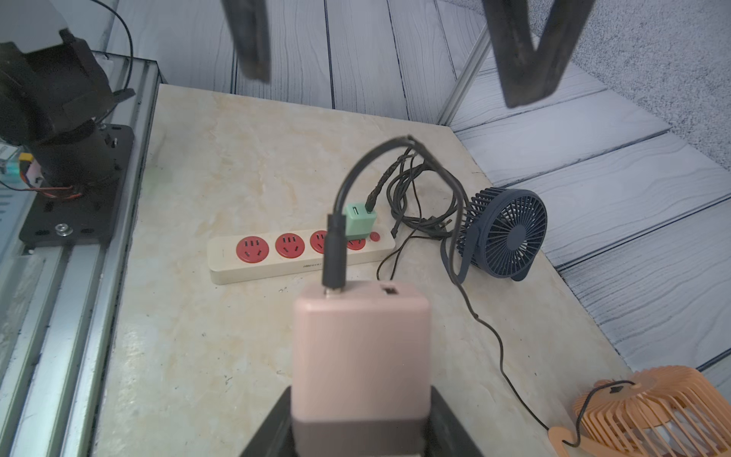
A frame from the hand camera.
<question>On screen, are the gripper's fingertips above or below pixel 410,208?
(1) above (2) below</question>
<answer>2</answer>
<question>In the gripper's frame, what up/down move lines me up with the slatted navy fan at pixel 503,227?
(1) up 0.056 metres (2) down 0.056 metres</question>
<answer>2</answer>
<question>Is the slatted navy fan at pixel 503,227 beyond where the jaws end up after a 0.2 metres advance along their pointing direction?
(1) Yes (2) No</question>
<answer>1</answer>
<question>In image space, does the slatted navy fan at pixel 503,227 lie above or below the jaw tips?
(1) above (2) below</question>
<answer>1</answer>
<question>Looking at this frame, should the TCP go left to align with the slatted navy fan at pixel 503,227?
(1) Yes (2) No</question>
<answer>2</answer>
